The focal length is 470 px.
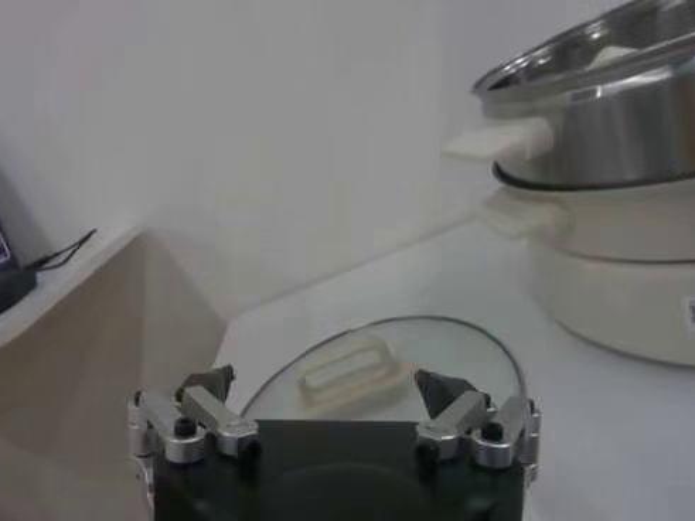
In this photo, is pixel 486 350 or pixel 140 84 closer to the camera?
pixel 486 350

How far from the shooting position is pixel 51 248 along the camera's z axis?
0.72 metres

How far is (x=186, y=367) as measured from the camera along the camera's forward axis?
0.80 meters

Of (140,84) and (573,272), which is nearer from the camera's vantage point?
(573,272)

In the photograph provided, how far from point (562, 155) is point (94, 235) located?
669 millimetres

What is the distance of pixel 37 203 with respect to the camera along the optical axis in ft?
2.29

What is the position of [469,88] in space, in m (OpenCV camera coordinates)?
(0.167, -0.238, 0.660)

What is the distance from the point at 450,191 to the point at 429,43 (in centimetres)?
20.8

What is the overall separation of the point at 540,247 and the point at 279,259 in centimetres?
43.3

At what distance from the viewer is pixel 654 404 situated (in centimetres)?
33.0

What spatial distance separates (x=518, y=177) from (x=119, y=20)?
57.6 cm

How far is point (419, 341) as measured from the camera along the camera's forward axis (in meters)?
0.49

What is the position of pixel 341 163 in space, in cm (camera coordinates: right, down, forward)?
(-1.0, -14.3, 69.1)

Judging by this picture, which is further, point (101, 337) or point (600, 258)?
point (101, 337)

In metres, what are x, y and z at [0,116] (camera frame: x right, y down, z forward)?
(-0.523, -0.217, 0.654)

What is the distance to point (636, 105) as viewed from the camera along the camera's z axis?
0.27 m

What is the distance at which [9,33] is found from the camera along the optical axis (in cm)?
61.7

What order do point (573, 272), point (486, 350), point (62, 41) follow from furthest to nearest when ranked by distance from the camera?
point (62, 41) → point (486, 350) → point (573, 272)

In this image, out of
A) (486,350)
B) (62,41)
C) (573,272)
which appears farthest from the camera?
(62,41)

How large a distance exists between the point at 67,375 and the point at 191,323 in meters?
0.26

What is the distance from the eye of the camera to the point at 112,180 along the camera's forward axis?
0.69m

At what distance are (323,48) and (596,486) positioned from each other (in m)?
0.58

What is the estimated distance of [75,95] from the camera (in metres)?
0.65
